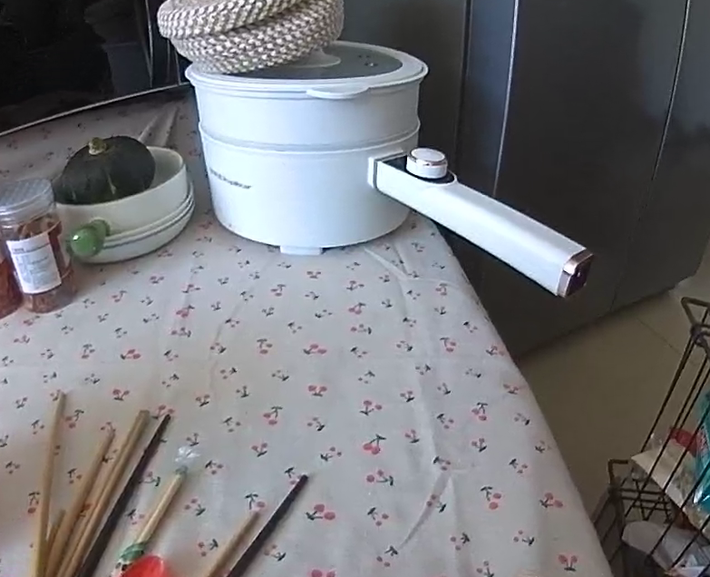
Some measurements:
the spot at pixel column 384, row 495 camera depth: 0.330 m
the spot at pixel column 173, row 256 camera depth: 0.551 m
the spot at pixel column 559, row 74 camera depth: 0.600 m
